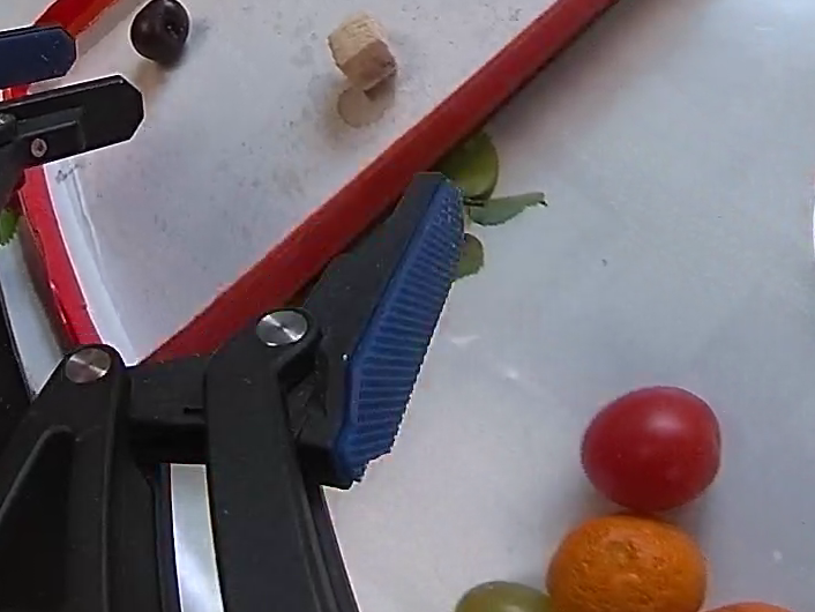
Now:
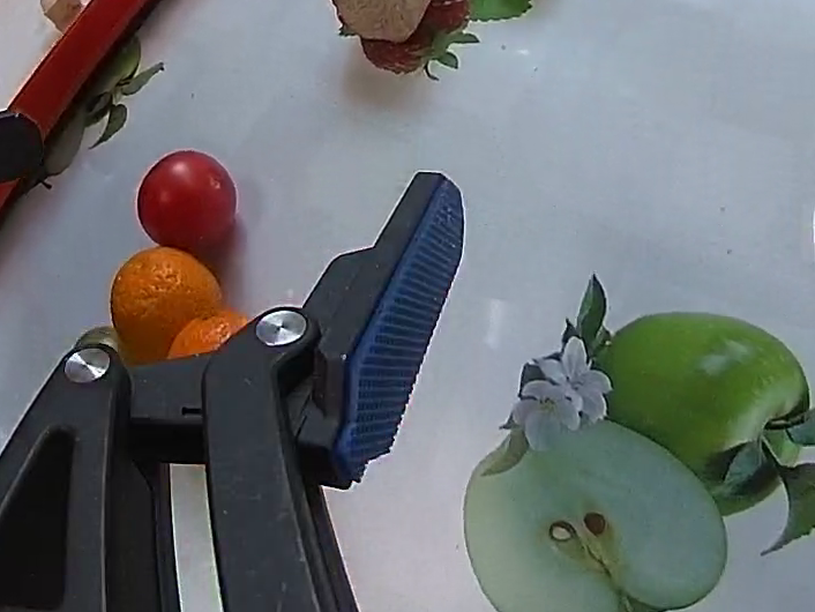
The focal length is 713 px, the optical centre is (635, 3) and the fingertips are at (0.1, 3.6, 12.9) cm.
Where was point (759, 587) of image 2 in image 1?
out of view
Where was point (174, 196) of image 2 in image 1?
[657, 454]
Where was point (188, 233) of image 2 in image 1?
[669, 500]
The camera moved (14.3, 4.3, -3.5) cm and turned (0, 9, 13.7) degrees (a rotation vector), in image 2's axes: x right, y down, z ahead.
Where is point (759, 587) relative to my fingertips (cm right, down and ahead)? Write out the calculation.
Match in image 1: out of view, so can't triangulate
Estimated depth ≈ 11.4 cm
Right of the camera ≈ 2.7 cm
Down from the camera ≈ 12.7 cm
From the fingertips = (right, down, depth) - fingertips = (2.7, 12.7, 11.4) - (0.1, 3.6, 12.9) = (2.6, 9.1, -1.5) cm
Is that point where the fingertips would close? no
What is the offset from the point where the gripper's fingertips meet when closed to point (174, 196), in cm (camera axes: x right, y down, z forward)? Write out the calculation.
Match in image 1: (657, 454)
Lens distortion: too large to triangulate
Estimated depth ≈ 16.8 cm
Right of the camera ≈ -13.2 cm
Down from the camera ≈ 5.6 cm
From the fingertips = (right, down, depth) - fingertips = (-13.2, 5.6, 16.8) - (0.1, 3.6, 12.9) = (-13.3, 2.0, 3.9) cm
Is that point where the fingertips would close? no
